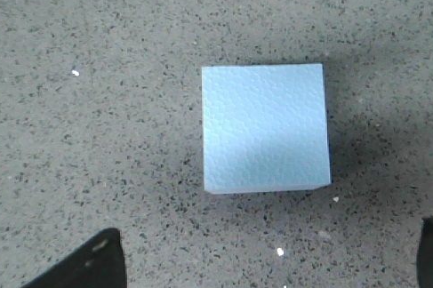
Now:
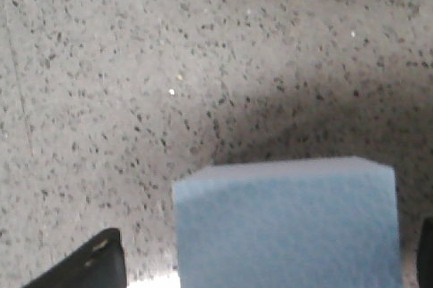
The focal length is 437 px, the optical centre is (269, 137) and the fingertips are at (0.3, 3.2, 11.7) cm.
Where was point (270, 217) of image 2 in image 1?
[254, 87]
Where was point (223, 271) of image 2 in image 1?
[227, 114]
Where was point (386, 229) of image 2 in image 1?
[317, 96]
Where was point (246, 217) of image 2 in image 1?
[241, 86]
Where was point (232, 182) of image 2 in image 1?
[234, 69]
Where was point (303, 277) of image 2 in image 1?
[272, 118]
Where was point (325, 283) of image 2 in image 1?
[284, 121]
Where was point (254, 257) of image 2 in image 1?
[245, 107]
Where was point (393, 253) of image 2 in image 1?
[321, 108]
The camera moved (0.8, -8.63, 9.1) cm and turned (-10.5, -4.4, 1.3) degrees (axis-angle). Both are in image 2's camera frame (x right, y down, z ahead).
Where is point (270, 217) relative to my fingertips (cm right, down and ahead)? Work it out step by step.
Same point in image 1: (254, 87)
Lens distortion: small
Corrected for the turn = (254, 87) rotated by (10.5, 4.4, -1.3) degrees = (286, 3)
Parallax in y = 3 - 217 = -214 px
Pixels from centre = 3 - 137 = -134 px
Depth = (focal length × move down - pixels from centre × move ahead) / parallax = (437 × (-8.63) - (-134) × 9.1) / (-214) = (-3771.31 - (-1219.4)) / (-214) = -2551.91 / (-214) = 11.9 cm
Right of the camera = (x - centre x) × depth / focal length = (270 - 269) × 11.9 / 437 = 0.0 cm
Down from the camera = (y - centre y) × depth / focal length = (217 - 137) × 11.9 / 437 = 2.2 cm
Offset = (right, down, depth) - fingertips = (0.0, 2.2, 11.9) - (0.3, 3.2, 11.7) = (-0.3, -1.0, 0.2) cm
Would the fingertips close on that exact spot? maybe
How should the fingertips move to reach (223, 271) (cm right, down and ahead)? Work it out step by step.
Same point in image 1: (227, 114)
Lens distortion: small
Corrected for the turn = (227, 114) rotated by (10.5, 4.4, -1.3) degrees = (259, 33)
Parallax in y = 33 - 271 = -238 px
Pixels from centre = 33 - 137 = -104 px
Depth = (focal length × move down - pixels from centre × move ahead) / parallax = (437 × (-8.63) - (-104) × 9.1) / (-238) = (-3771.31 - (-946.4)) / (-238) = -2824.91 / (-238) = 11.9 cm
Right of the camera = (x - centre x) × depth / focal length = (223 - 269) × 11.9 / 437 = -1.3 cm
Down from the camera = (y - centre y) × depth / focal length = (271 - 137) × 11.9 / 437 = 3.6 cm
Offset = (right, down, depth) - fingertips = (-1.3, 3.6, 11.9) - (0.3, 3.2, 11.7) = (-1.6, 0.4, 0.2) cm
Would the fingertips close on that exact spot? yes
